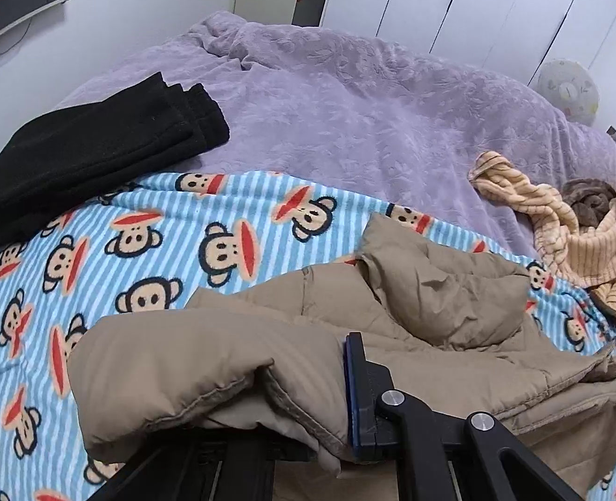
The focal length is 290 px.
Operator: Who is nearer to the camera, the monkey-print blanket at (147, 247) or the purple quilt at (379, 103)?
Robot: the monkey-print blanket
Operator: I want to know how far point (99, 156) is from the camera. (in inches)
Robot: 12.7 inches
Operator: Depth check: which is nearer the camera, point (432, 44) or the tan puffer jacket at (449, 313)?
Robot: the tan puffer jacket at (449, 313)
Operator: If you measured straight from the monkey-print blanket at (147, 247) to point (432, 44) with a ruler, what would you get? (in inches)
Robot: 80.6 inches
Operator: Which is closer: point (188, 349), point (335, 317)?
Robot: point (188, 349)
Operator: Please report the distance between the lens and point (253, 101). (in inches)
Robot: 21.1 inches
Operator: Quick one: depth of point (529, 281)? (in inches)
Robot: 11.8 inches
